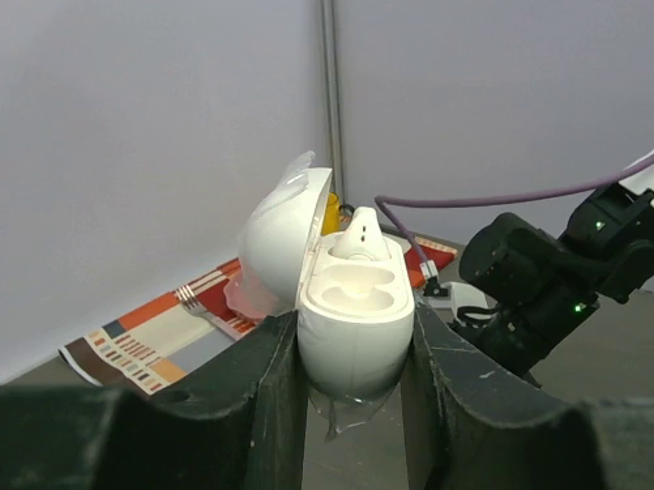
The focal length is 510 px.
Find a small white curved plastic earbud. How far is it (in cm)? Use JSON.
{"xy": [360, 241], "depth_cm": 13.2}
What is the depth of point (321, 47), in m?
1.04
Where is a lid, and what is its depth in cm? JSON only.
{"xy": [282, 230], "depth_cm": 11.6}
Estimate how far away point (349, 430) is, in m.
0.56
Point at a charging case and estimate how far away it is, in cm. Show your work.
Location: (354, 305)
Opposite edges: (287, 200), (396, 381)
Span in the image = √((396 - 287)² + (381 - 200)²) = 211 px
True span ≈ 4.9 cm
Depth = focal length · true span / span in the image = 510 · 4.9 / 211 = 11.8 cm
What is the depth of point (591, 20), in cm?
74.1
